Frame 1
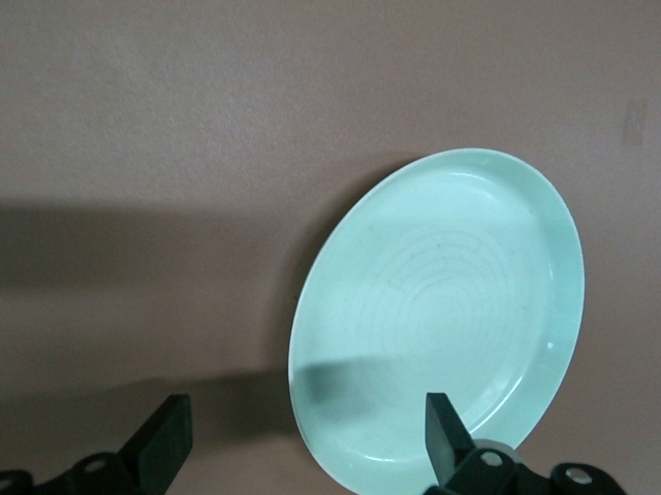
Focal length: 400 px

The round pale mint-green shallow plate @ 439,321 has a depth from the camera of 0.21 m.
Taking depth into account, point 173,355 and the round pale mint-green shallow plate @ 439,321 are 0.13 m apart.
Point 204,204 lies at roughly 0.16 m from the camera.
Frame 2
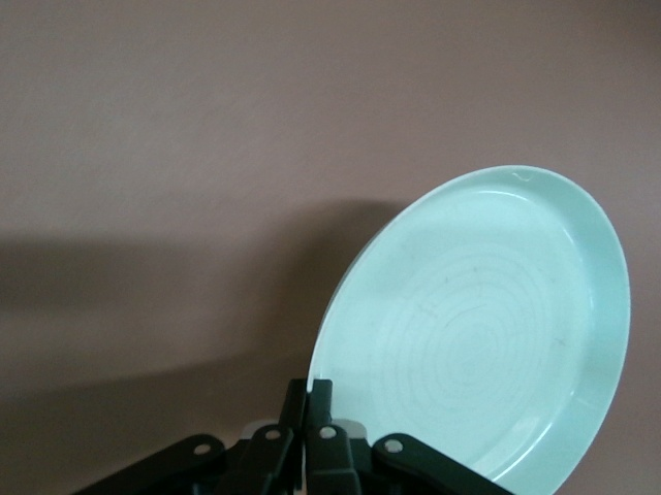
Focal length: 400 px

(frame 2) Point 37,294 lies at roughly 0.17 m from the camera.
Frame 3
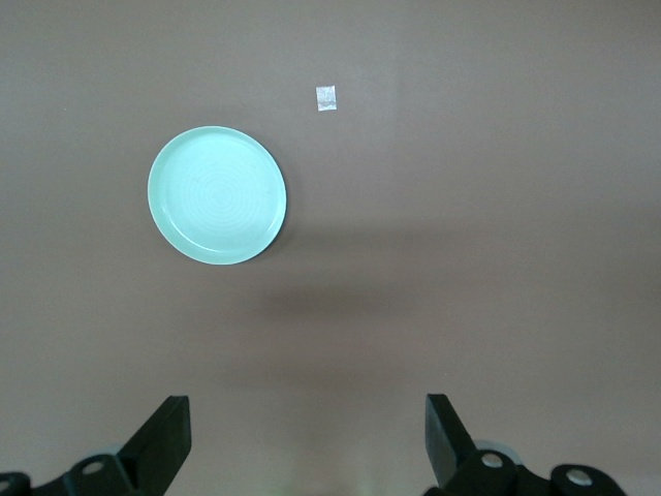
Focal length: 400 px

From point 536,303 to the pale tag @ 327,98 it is 0.42 m.
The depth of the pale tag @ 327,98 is 0.52 m.
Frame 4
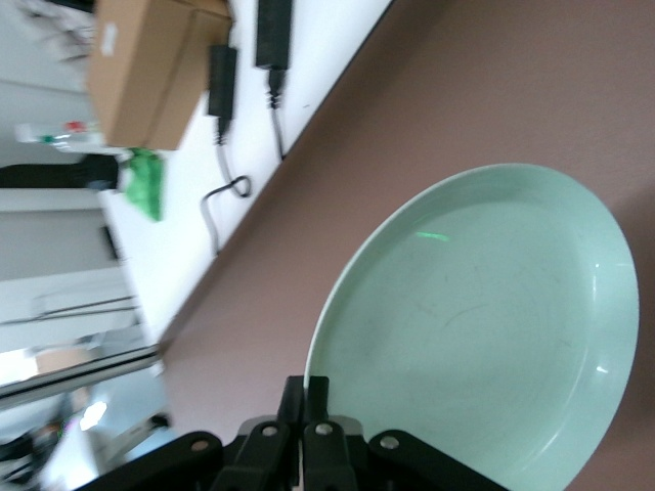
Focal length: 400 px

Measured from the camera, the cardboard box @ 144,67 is 0.58 m away.
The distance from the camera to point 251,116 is 0.57 m.
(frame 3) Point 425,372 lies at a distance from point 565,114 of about 0.41 m.
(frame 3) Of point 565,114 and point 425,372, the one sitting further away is point 425,372.
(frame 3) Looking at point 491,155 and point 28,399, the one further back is point 28,399.
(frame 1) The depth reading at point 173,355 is 0.16 m.
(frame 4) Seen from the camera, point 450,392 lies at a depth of 0.20 m.
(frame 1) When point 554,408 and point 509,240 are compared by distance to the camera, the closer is point 509,240.
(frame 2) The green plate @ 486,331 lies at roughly 0.20 m from the camera.
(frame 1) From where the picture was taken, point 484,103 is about 0.20 m away.
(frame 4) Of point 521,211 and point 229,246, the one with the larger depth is point 229,246.
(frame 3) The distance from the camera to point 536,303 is 0.59 m.
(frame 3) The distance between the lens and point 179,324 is 0.60 m.
